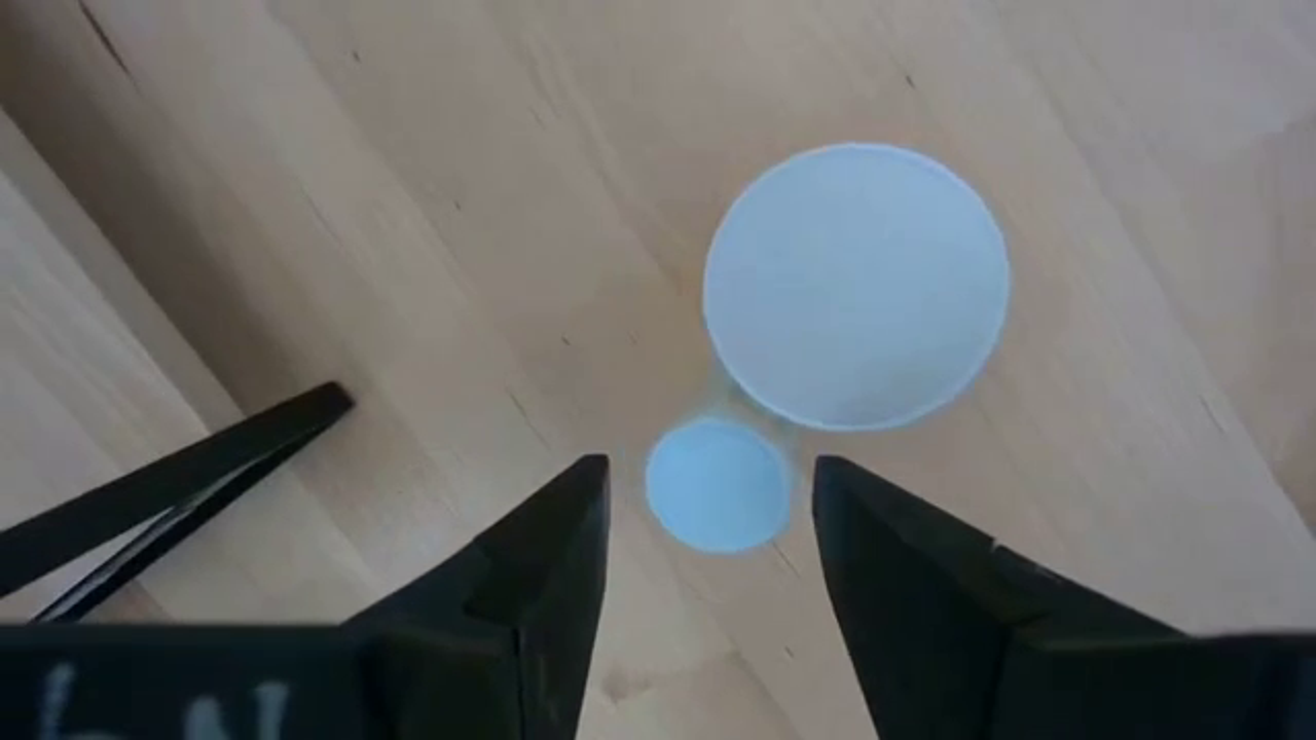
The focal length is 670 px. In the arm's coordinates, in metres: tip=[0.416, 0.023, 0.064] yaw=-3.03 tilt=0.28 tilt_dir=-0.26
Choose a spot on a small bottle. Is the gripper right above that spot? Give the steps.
Small bottle: pixel (716, 488)
Spot straight below the gripper: (728, 459)
Error right in the picture: about -0.003 m
Error up in the picture: about -0.006 m
Picture right, in the arm's axes = (cos(yaw), sin(yaw)) = (cos(-3.03), sin(-3.03)) = (-0.994, -0.111)
Picture up, in the arm's axes = (-sin(yaw), cos(yaw)) = (0.111, -0.994)
Move = error right * picture right + error up * picture up = -0.003 * (-0.994, -0.111) + (-0.006) * (0.111, -0.994) = (0.002, 0.006) m
Target = tip + move = (0.416, 0.023) + (0.002, 0.006) = (0.418, 0.029) m
Length of the move = sqrt(0.002^2 + 0.006^2) = 0.006 m
Lined up (within 0.02 m)? 0.006 < 0.02, so yes
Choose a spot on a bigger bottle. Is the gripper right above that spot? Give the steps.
Bigger bottle: pixel (858, 286)
Spot straight below the gripper: (728, 459)
Error right in the picture: about 0.019 m
Error up in the picture: about 0.031 m
Picture right, in the arm's axes = (cos(yaw), sin(yaw)) = (cos(-3.03), sin(-3.03)) = (-0.994, -0.111)
Picture up, in the arm's axes = (-sin(yaw), cos(yaw)) = (0.111, -0.994)
Move = error right * picture right + error up * picture up = 0.019 * (-0.994, -0.111) + 0.031 * (0.111, -0.994) = (-0.015, -0.033) m
Target = tip + move = (0.416, 0.023) + (-0.015, -0.033) = (0.401, -0.010) m
Length of the move = sqrt((-0.015)^2 + (-0.033)^2) = 0.036 m
Lined up (within 0.02 m)? 0.036 >= 0.02, so no
